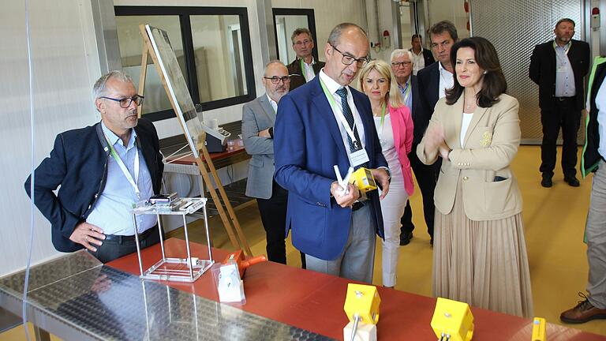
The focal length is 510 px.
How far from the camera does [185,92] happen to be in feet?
10.5

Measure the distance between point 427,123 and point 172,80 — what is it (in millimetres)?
2052

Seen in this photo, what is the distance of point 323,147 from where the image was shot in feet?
6.91

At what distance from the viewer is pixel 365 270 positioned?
2.33 meters

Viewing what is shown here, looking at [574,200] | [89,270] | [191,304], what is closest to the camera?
[191,304]

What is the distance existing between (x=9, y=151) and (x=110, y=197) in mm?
1993

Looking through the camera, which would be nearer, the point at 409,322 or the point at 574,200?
the point at 409,322

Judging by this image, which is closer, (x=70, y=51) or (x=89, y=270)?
(x=89, y=270)

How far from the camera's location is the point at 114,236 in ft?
7.61

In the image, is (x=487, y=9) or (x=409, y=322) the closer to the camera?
(x=409, y=322)

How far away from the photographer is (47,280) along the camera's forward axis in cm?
211

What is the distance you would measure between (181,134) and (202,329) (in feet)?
12.6

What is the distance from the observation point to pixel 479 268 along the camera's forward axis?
255 cm

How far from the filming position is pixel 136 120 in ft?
7.83

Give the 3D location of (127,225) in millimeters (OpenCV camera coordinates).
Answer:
(-809, 253, 2330)

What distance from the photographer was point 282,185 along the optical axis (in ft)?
6.86

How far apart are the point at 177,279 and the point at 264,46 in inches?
181

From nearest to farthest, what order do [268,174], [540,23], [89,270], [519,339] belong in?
[519,339] → [89,270] → [268,174] → [540,23]

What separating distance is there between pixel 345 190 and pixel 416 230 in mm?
3132

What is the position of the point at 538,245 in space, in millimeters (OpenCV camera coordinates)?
(1905, 609, 4090)

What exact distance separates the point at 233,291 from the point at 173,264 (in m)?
0.50

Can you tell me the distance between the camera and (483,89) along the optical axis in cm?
253

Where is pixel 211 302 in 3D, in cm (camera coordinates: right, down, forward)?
(-31, 46, 175)
